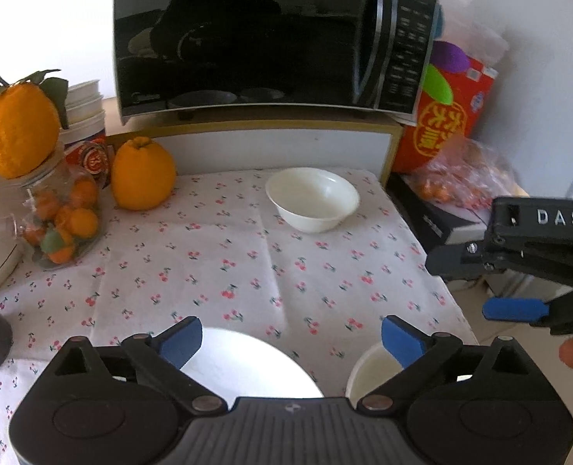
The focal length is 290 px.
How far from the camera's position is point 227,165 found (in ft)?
1.51

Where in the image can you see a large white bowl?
(372, 372)

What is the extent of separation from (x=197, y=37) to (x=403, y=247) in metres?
0.37

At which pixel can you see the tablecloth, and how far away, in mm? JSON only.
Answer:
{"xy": [224, 259], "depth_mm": 312}

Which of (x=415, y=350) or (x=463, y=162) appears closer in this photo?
(x=415, y=350)

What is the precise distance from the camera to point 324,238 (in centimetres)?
35.3

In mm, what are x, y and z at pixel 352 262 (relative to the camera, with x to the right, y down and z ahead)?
(76, 34, 325)

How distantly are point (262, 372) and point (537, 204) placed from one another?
0.633ft

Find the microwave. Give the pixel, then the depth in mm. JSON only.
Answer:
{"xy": [255, 50], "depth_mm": 318}

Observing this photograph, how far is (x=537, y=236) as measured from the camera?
76mm

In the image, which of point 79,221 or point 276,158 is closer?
point 79,221

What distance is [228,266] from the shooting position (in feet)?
1.00

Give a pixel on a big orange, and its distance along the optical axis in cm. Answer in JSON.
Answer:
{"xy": [143, 174], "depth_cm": 32.2}

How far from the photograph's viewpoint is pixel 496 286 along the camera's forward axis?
0.66 m

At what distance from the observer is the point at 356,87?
374 millimetres

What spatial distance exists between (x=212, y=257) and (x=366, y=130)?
0.34 metres

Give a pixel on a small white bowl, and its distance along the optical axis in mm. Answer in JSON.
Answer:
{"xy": [312, 199], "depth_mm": 392}

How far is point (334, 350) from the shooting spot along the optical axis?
24.1 cm

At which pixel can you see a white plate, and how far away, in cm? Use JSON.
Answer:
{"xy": [251, 366], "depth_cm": 19.2}

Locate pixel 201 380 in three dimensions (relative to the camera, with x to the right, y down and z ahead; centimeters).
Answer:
(-6.4, 10.9, 18.9)

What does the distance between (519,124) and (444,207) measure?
0.33m

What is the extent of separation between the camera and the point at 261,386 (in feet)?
0.61

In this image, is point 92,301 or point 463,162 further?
point 463,162
